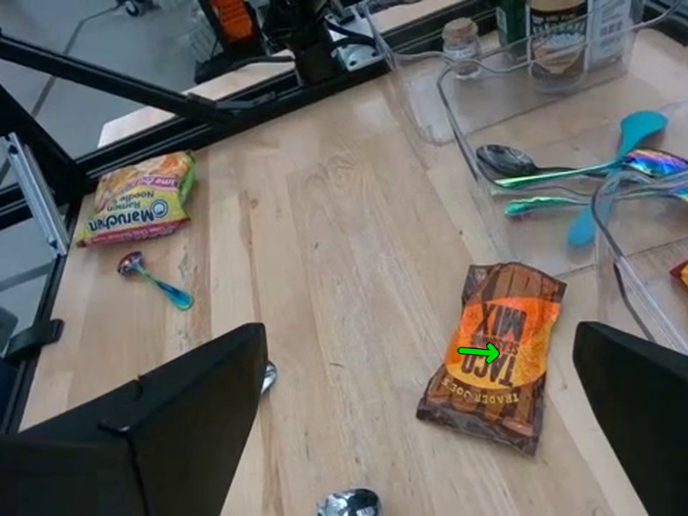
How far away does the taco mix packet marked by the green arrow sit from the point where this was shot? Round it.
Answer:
12 in
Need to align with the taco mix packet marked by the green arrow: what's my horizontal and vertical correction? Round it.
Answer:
right: 3 in, then down: 4 in
